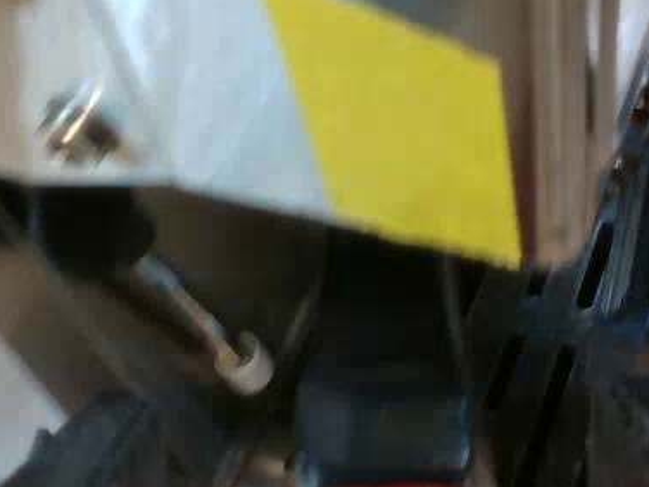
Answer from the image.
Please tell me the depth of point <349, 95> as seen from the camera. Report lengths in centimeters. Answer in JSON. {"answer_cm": 11.7}
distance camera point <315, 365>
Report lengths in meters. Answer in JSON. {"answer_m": 0.151}
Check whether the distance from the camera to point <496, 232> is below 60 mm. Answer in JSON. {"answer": false}
